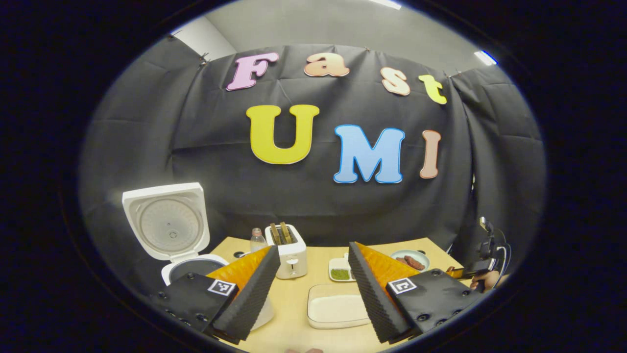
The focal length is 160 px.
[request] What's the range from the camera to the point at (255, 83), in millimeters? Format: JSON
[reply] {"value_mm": 640}
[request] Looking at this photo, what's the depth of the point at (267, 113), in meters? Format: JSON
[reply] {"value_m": 0.670}
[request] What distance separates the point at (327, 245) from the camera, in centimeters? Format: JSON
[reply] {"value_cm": 79.7}
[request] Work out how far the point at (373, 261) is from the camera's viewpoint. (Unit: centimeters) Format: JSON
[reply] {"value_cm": 10.3}
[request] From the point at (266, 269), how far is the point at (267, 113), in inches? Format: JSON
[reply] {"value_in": 29.3}
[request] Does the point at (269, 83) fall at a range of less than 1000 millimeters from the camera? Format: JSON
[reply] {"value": true}
